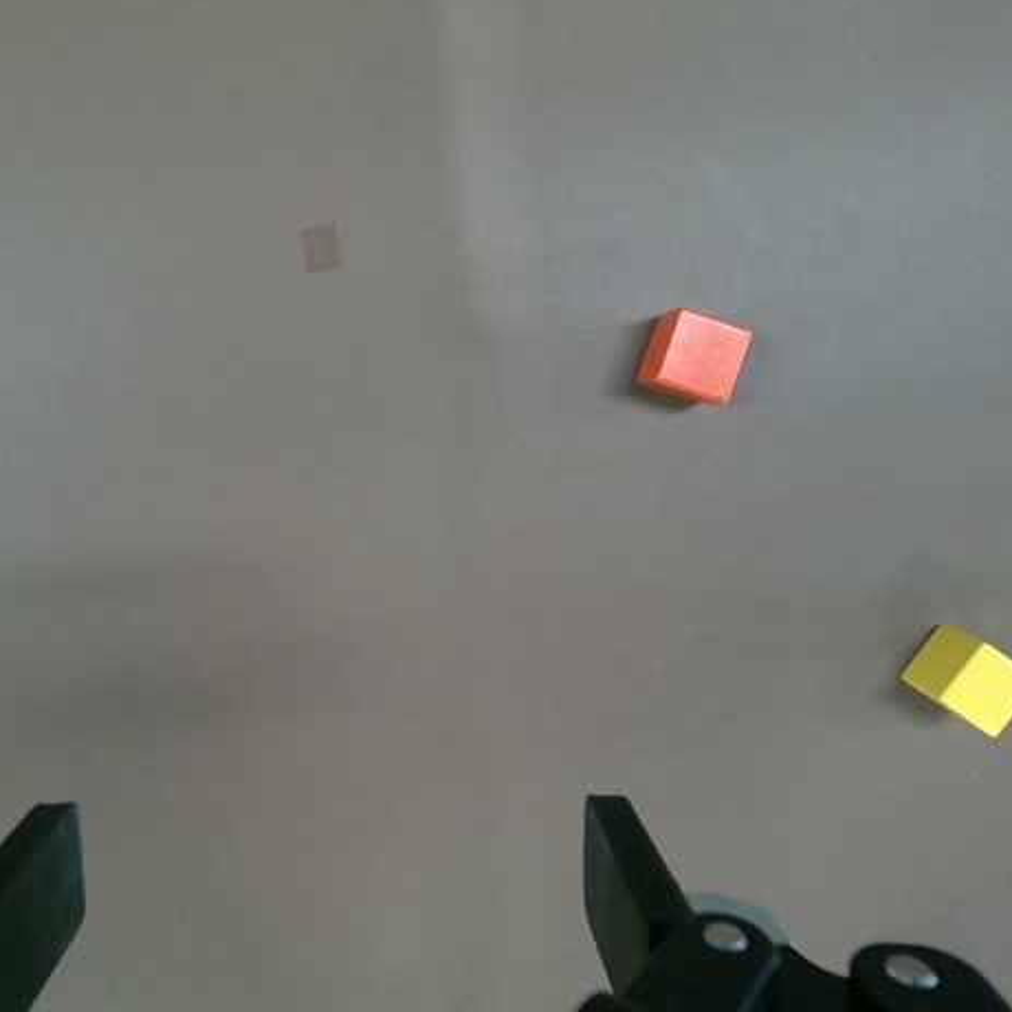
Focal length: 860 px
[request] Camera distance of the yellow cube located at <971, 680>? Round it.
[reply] 56 cm
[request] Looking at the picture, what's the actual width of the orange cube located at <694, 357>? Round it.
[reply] 6 cm
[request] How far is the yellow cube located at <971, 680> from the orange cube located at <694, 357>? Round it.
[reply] 29 cm
